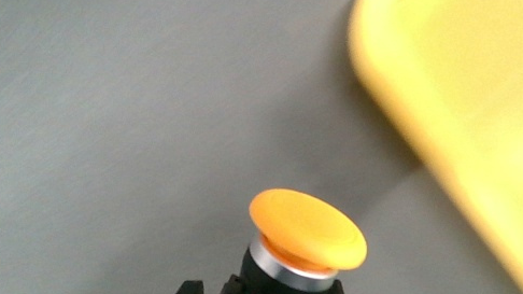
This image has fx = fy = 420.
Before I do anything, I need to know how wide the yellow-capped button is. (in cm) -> 4.3 centimetres
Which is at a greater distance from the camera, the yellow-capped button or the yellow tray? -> The yellow tray
